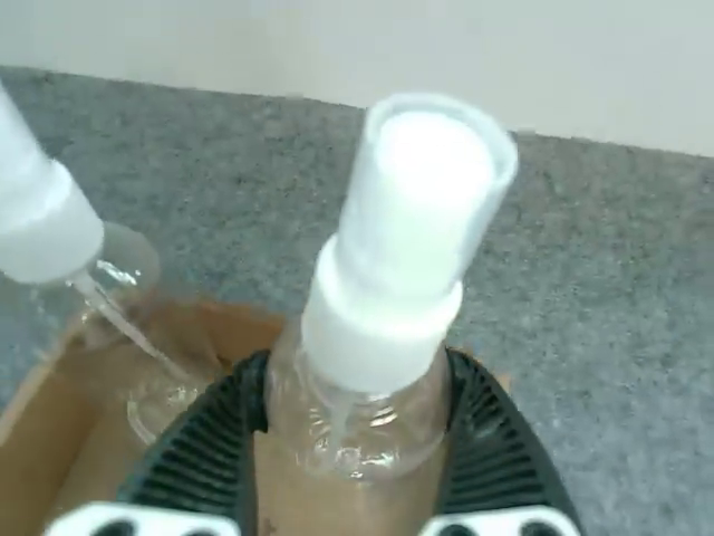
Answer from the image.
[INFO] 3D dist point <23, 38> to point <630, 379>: 379 mm
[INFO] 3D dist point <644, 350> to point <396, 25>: 197 mm
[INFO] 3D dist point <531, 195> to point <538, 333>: 82 mm
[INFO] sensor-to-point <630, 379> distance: 213 mm
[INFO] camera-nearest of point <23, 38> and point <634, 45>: point <634, 45>
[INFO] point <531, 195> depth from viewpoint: 269 mm
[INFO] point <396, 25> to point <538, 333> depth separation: 37 mm
